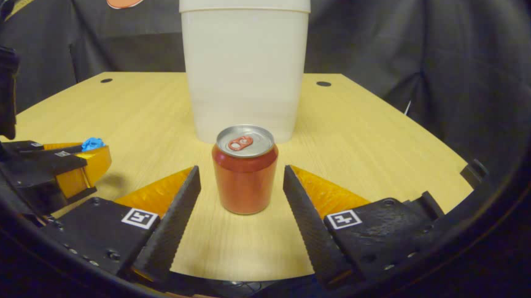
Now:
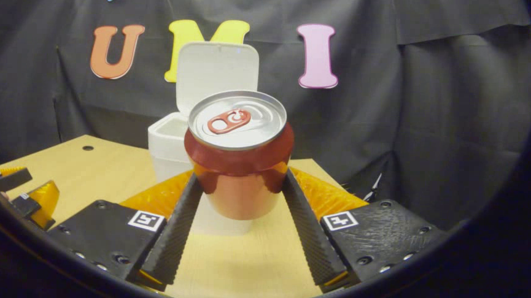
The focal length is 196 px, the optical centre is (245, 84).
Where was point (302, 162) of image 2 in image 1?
[332, 77]
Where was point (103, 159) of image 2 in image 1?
[122, 86]
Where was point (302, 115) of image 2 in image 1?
[328, 24]
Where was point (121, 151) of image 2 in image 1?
[140, 78]
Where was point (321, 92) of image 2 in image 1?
[344, 2]
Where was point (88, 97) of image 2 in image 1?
[105, 30]
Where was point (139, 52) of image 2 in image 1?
out of view
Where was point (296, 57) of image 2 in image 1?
out of view
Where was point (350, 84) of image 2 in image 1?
out of view
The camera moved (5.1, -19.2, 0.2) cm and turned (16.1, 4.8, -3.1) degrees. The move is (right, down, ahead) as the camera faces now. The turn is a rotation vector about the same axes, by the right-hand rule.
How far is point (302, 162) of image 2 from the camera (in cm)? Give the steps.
Same point in image 1: (332, 77)
Lens distortion: too large to triangulate
Estimated depth ≈ 76.2 cm
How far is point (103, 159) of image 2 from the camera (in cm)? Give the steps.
Same point in image 1: (122, 86)
Lens distortion: too large to triangulate
Estimated depth ≈ 56.2 cm
